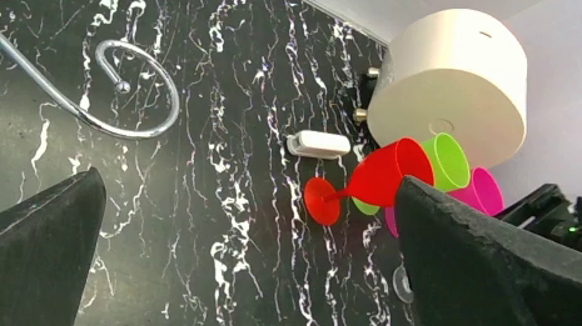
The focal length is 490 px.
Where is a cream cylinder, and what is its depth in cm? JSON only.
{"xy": [452, 78], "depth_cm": 71.9}
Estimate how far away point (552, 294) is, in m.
0.07
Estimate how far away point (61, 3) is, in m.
0.59
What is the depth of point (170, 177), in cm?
58.7
